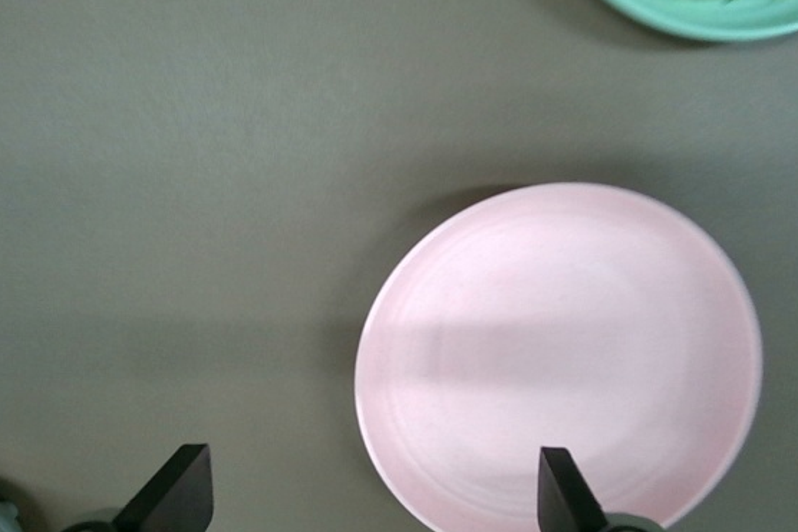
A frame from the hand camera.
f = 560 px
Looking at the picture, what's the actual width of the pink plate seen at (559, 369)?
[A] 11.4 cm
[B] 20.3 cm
B
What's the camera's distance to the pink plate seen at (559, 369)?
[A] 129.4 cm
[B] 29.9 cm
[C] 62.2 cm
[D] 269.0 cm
B
